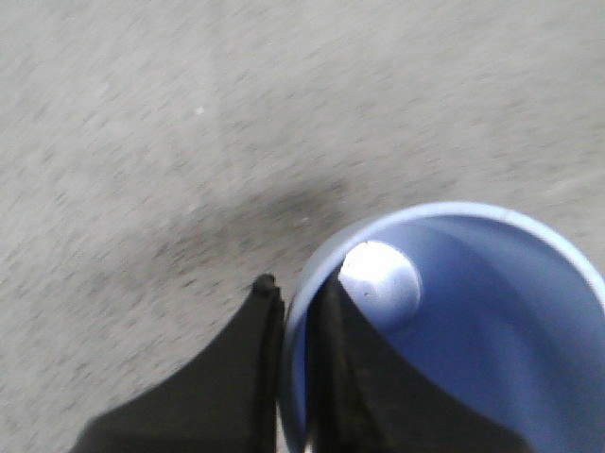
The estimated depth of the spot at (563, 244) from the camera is 5.2 inches.
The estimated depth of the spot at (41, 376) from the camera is 9.6 inches.
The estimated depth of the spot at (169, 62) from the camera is 11.0 inches.
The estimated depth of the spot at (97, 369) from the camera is 9.7 inches.
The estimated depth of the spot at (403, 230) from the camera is 7.0 inches.
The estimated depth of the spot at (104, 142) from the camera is 10.6 inches.
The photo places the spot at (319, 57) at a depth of 11.2 inches.
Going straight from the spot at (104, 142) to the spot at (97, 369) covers 4.9 inches.
